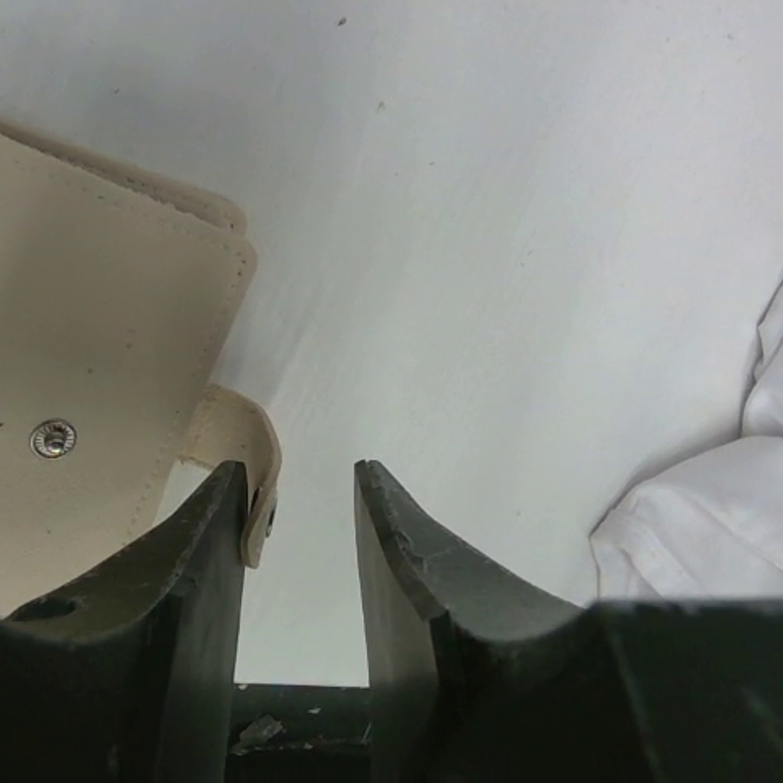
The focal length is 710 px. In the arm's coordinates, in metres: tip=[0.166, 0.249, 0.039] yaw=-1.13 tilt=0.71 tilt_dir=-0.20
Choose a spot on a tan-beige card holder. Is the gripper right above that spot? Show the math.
Tan-beige card holder: at (28, 276)
Spot straight below the gripper: (277, 454)
Error right in the image ≈ -0.048 m
Error up in the image ≈ 0.045 m
Image right, in the arm's axes = (cos(yaw), sin(yaw)) = (cos(-1.13), sin(-1.13)) = (0.427, -0.904)
Image up, in the arm's axes = (-sin(yaw), cos(yaw)) = (0.904, 0.427)
Move = error right * image right + error up * image up = -0.048 * (0.427, -0.904) + 0.045 * (0.904, 0.427) = (0.020, 0.063) m
Goal = tip + move = (0.166, 0.249) + (0.020, 0.063) = (0.186, 0.312) m
Distance to move = sqrt(0.020^2 + 0.063^2) = 0.066 m
Lined up (within 0.02 m)? 0.066 >= 0.02, so no
